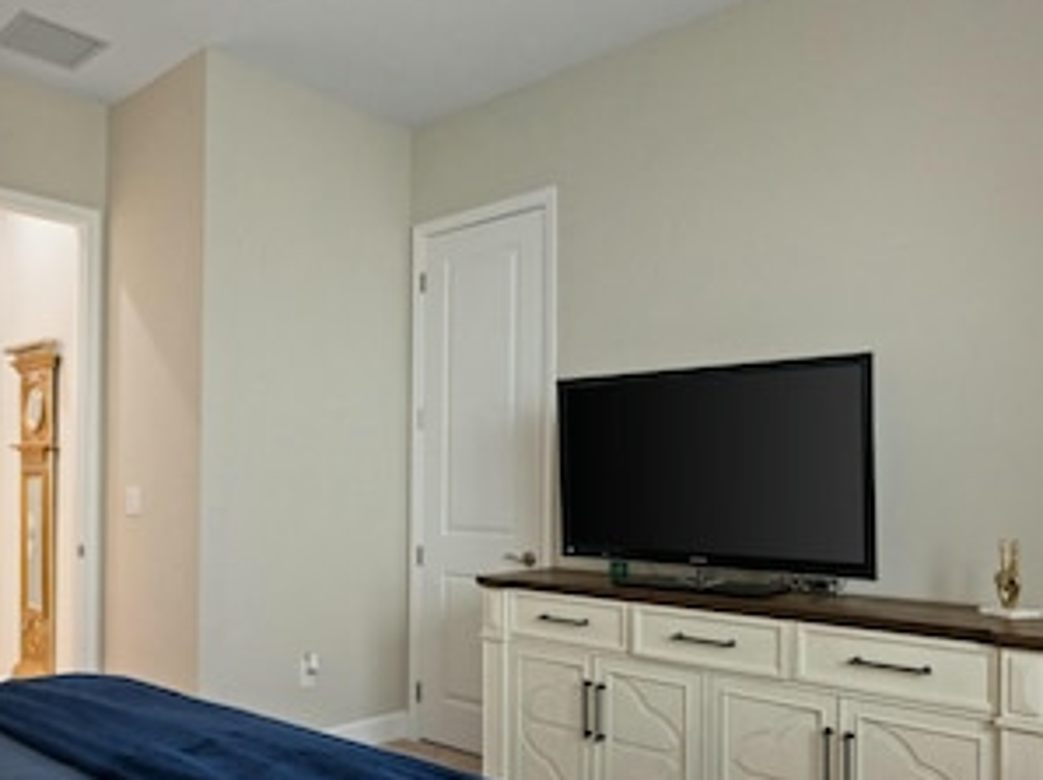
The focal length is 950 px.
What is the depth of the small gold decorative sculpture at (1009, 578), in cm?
262.1
